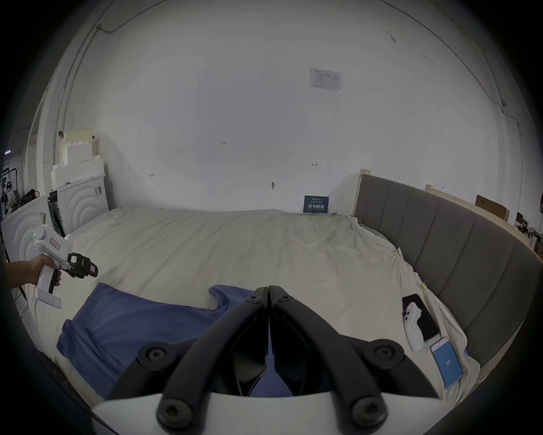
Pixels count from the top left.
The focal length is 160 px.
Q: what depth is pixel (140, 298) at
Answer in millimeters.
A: about 317 mm
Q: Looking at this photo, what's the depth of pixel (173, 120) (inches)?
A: about 35.7 in
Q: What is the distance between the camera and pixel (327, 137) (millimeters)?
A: about 952 mm
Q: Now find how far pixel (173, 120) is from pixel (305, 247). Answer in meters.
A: about 1.242 m
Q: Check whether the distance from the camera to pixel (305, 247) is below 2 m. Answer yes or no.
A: yes
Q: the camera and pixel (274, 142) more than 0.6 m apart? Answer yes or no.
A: yes
